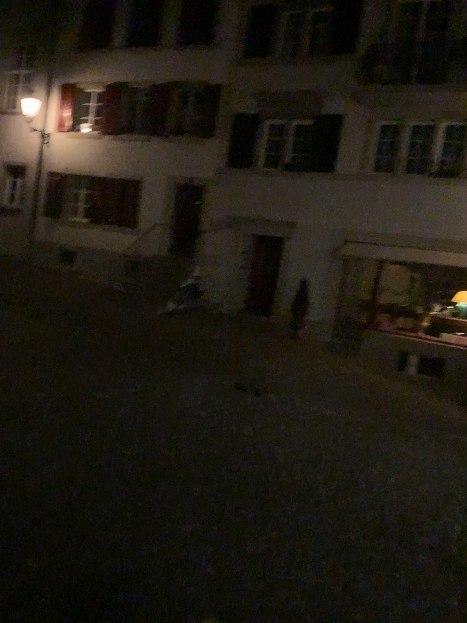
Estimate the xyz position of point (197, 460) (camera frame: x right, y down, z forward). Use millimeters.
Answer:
(-295, 1283, 4289)

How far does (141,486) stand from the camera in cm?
360

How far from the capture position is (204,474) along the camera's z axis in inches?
159

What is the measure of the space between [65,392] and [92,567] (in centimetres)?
261

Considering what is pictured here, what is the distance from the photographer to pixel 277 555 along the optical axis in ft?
10.2

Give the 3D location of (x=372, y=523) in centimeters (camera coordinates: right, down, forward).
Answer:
(104, 163, 387)

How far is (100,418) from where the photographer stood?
15.3ft

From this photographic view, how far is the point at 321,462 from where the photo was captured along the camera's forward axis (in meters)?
4.92

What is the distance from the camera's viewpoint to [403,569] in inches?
129

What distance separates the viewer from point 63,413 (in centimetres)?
450

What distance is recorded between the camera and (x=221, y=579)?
9.07 ft

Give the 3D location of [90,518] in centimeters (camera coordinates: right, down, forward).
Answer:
(-83, 125, 303)

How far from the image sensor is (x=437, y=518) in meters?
4.28

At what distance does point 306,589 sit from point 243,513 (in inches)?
31.1
